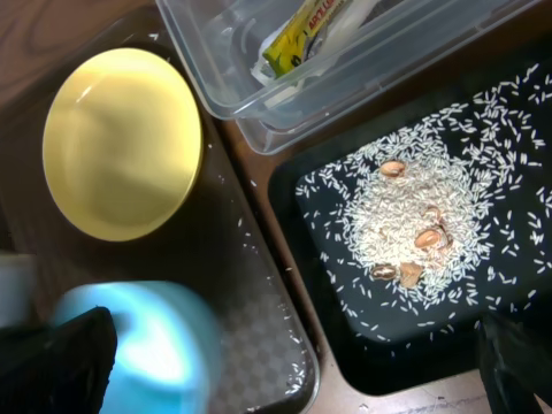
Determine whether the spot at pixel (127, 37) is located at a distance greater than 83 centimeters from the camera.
no
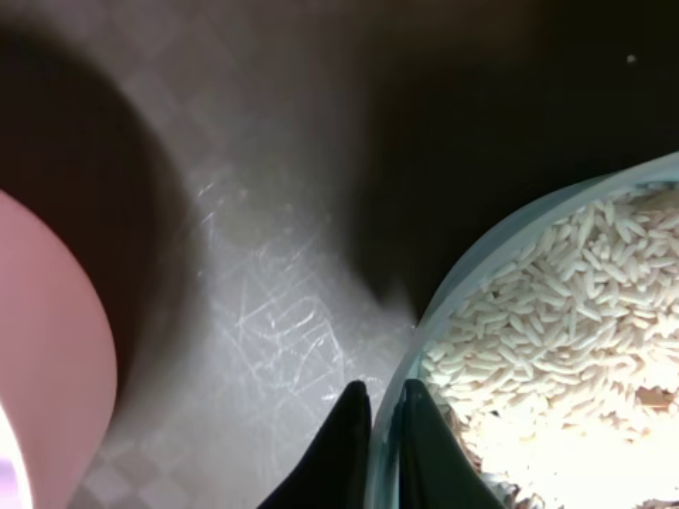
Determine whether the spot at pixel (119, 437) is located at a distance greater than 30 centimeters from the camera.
no
